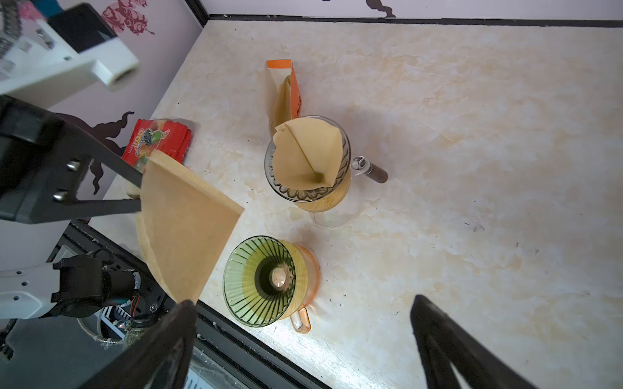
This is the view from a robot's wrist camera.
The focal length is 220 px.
<question>Along the gripper's pointing direction, would the orange filter box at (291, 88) lie beyond a 81 centimeters advance? Yes or no?</question>
<answer>no</answer>
<question>Which side of the fingers is the folded brown paper coffee filter on, and how far over? Round it.</question>
<answer>10 centimeters to the left</answer>
<question>how far up or down should you move the gripper, in its own frame, to line up on the orange filter box? Round it.</question>
<answer>5 centimeters up</answer>
<question>Is the folded brown paper coffee filter beyond where the jaws end up after a 4 centimeters advance along their pointing direction? Yes or no?</question>
<answer>yes</answer>
